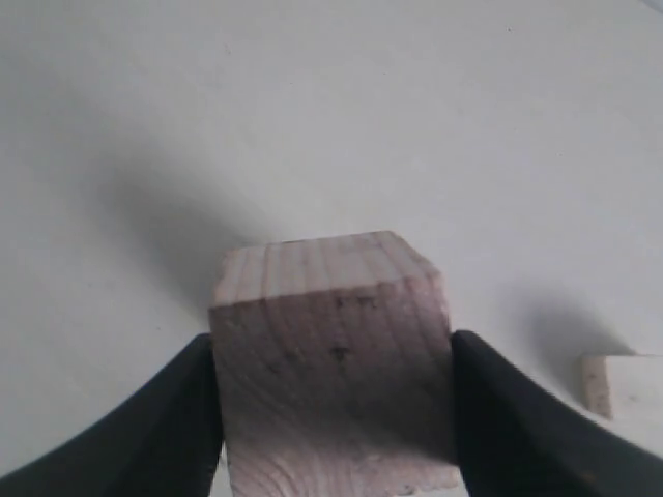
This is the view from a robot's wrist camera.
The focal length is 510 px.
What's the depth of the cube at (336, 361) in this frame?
102 millimetres
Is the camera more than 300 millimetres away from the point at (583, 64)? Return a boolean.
True
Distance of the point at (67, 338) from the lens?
408 millimetres
